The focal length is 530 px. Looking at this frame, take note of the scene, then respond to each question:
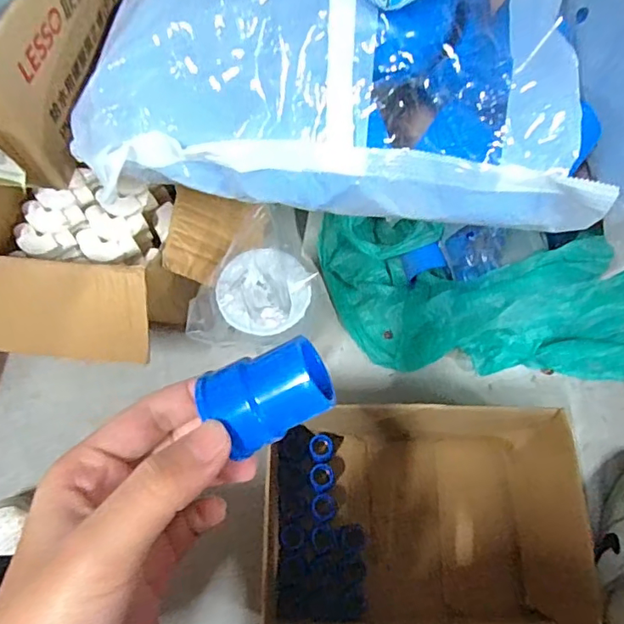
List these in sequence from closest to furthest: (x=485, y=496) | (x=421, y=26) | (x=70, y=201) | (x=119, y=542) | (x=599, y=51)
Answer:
1. (x=119, y=542)
2. (x=421, y=26)
3. (x=599, y=51)
4. (x=485, y=496)
5. (x=70, y=201)

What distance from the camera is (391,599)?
1.828 feet

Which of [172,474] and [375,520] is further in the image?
[375,520]

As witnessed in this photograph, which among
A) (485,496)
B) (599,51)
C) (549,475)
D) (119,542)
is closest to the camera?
(119,542)

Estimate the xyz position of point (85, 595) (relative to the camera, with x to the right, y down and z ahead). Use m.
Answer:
(-0.061, 0.076, 0.135)

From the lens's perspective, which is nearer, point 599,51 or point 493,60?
point 493,60

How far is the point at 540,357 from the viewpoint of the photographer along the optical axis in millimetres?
622

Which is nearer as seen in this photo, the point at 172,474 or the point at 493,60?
the point at 172,474

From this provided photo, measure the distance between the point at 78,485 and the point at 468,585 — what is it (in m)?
0.521

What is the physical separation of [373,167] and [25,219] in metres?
0.511

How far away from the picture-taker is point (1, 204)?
25.49 inches

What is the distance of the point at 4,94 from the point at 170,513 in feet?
0.859

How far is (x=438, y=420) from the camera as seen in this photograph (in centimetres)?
57.1

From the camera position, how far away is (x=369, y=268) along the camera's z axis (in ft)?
2.315

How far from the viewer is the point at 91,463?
177mm

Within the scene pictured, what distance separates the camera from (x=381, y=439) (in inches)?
24.77

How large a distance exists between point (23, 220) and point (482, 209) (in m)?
0.563

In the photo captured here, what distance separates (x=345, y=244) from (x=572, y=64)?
0.409 m

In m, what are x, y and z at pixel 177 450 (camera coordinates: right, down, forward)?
(-0.039, 0.041, 0.150)

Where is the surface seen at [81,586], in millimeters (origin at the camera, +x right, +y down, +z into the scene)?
(-62, 74, 135)

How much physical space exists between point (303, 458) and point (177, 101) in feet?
1.376

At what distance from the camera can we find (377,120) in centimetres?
31.6

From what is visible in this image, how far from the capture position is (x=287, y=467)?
593 mm
